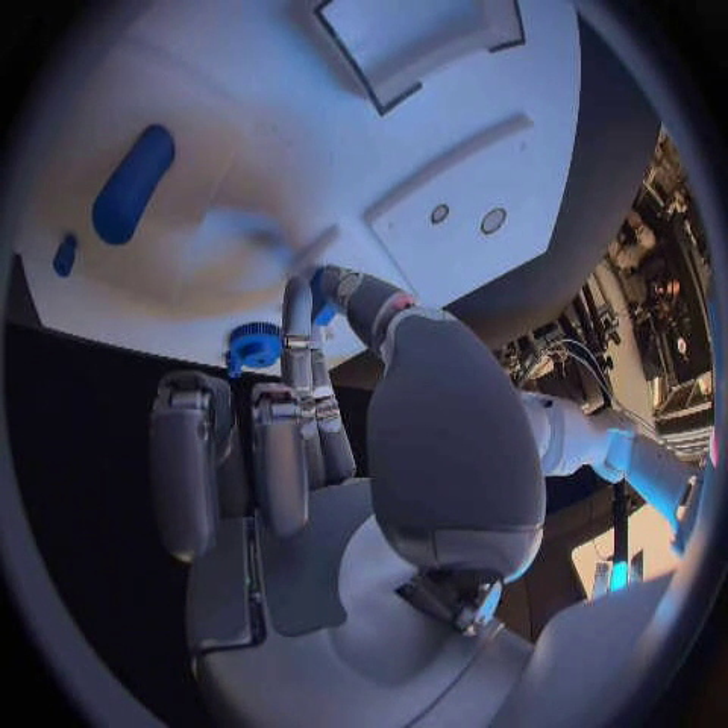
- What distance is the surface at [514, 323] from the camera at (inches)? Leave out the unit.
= 14.7
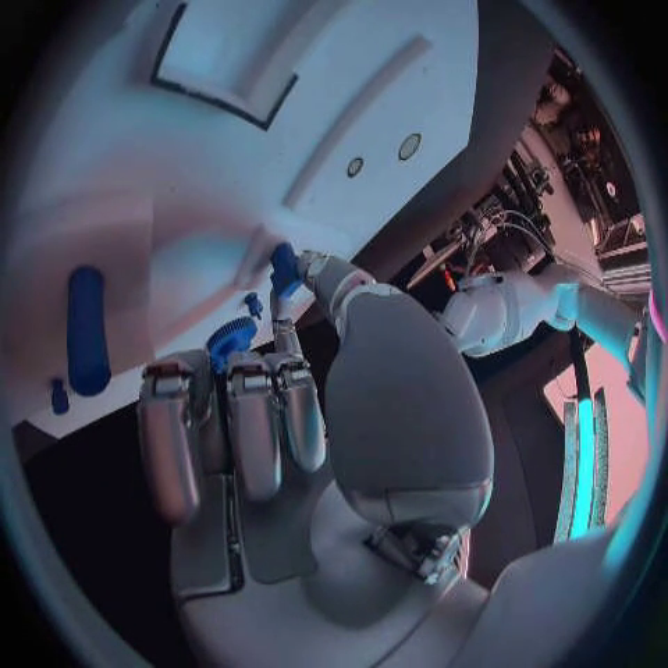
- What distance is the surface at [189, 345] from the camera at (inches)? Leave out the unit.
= 6.2
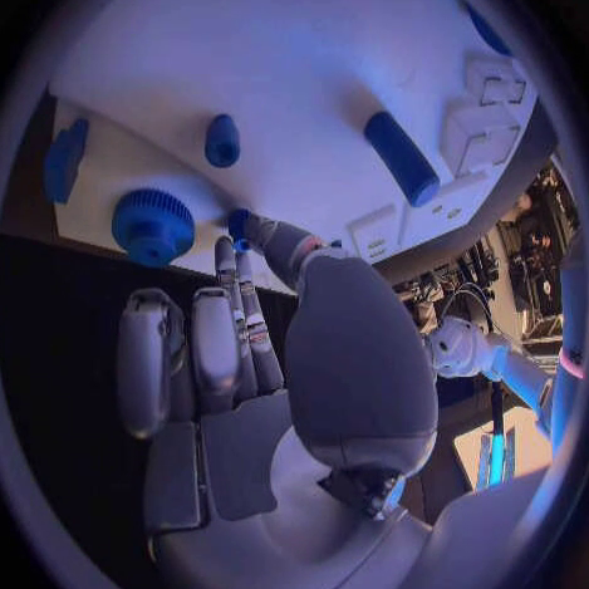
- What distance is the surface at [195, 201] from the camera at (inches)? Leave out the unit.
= 3.6
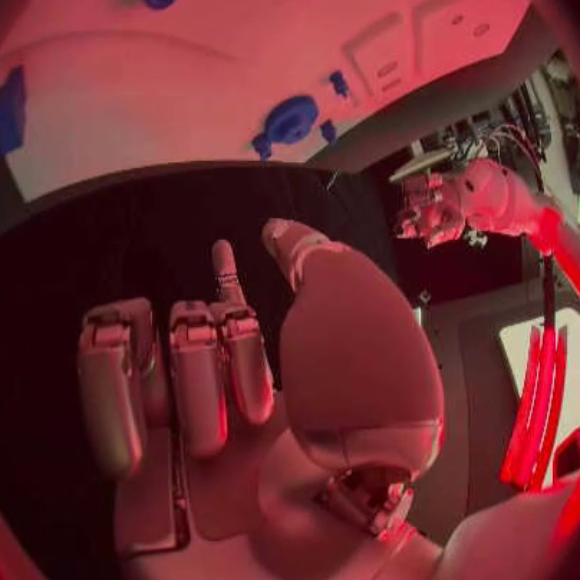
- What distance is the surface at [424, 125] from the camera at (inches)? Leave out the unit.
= 14.0
